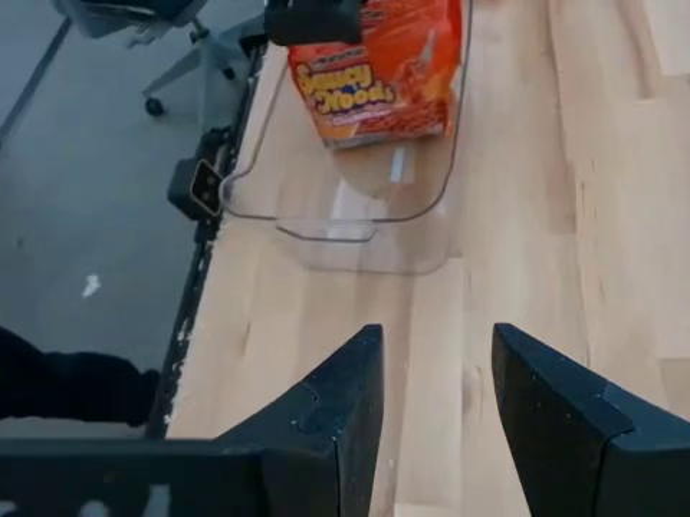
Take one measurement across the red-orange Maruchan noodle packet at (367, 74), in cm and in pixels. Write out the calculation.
Physical span ≈ 14.1 cm
Endpoints: (292, 74), (453, 74)
Apparent span = 453 - 292 = 161 px
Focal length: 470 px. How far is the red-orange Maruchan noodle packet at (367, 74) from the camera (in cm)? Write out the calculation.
Distance from the camera = focal length * physical span / apparent span = 470 * 14.1 / 161 = 41.2 cm
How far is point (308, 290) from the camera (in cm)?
41.1
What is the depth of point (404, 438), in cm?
34.1
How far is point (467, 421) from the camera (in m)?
0.337
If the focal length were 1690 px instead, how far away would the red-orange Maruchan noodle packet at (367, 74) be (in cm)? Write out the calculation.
Distance from the camera = focal length * physical span / apparent span = 1690 * 14.1 / 161 = 148.0 cm
